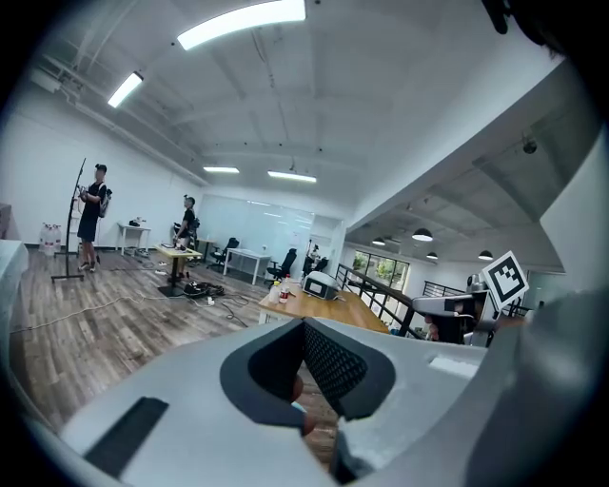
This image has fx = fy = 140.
I need to know which of pixel (260, 130) and the wooden table at pixel (327, 307) is farther from the camera. pixel (260, 130)
I need to know which of pixel (198, 174) and pixel (288, 142) is farther from the camera. pixel (198, 174)
I need to know which of pixel (422, 219) and pixel (190, 313) is farther from the camera. pixel (422, 219)
I need to know which of pixel (303, 266) and pixel (351, 301) is farther from the camera. pixel (303, 266)
Length of the straight line joining the wooden table at pixel (327, 307) and pixel (260, 130)? (Unit: metres) 4.06 m
Can you estimate how far pixel (198, 174) is from pixel (288, 142)? (Unit: metres) 3.49 m
